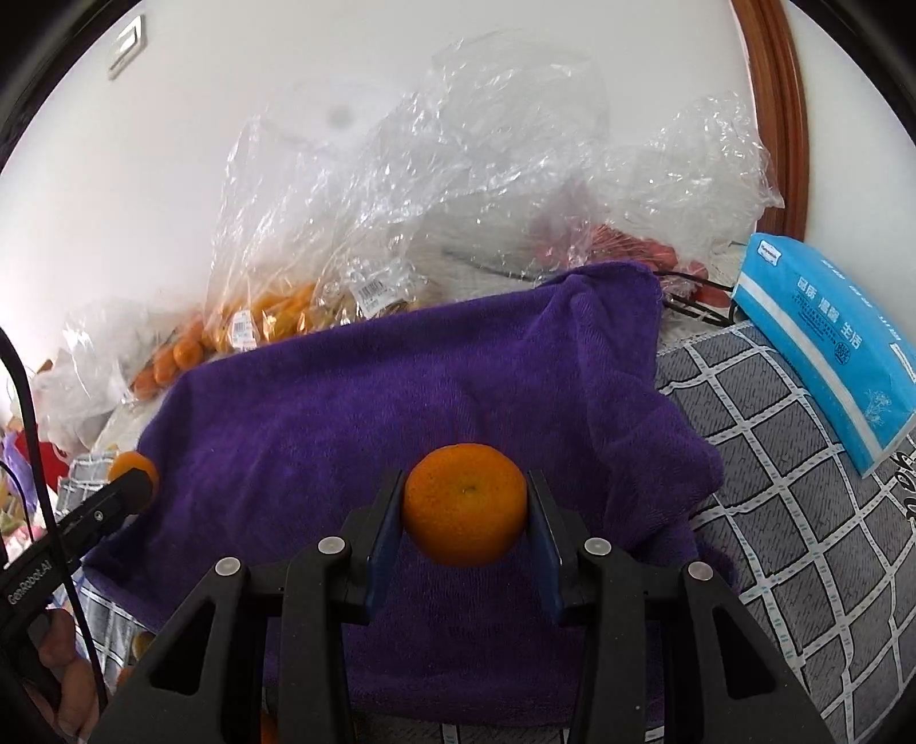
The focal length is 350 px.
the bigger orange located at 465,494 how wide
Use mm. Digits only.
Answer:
37
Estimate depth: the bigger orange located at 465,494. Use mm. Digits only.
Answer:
98
